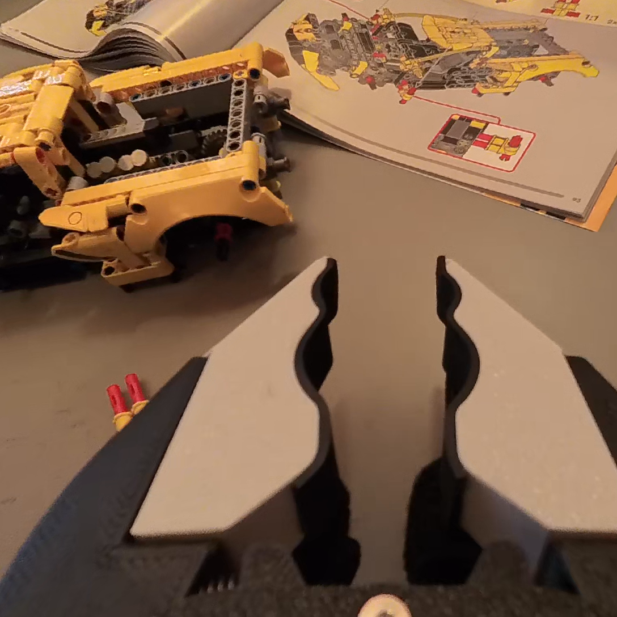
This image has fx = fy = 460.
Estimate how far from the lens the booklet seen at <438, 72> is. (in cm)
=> roughly 27 centimetres
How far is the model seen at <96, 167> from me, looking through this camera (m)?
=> roughly 0.24 metres
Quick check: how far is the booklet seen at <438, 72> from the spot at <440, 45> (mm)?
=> roughly 26 millimetres
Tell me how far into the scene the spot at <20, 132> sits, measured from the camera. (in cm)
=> roughly 22 centimetres
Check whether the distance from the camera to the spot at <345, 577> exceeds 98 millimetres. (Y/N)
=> Y
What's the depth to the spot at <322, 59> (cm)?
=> roughly 28 centimetres
